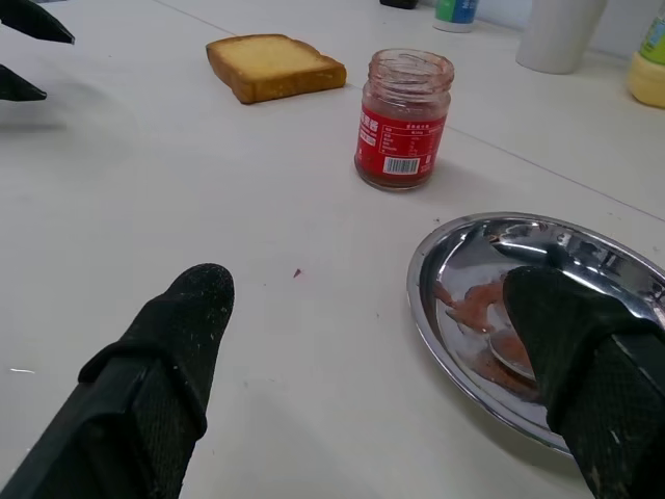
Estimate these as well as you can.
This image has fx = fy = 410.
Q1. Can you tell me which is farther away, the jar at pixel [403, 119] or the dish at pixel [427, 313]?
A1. jar

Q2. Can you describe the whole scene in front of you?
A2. A white tabletop holds a slice of bread, an open glass jar and a shiny metal plate with a reddish spread and a spoon on it. Two black gripper fingers reach in from the bottom, one of them over the plate. Several containers stand along the back, and dark pointed tips show at the upper left.

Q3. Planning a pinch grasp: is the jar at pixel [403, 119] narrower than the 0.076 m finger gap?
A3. yes

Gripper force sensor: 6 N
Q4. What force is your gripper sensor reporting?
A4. 6 N

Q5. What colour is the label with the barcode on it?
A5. The label is red with white markings.

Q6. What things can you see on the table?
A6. Bread slice, glass jar, metal plate, spoon, some containers

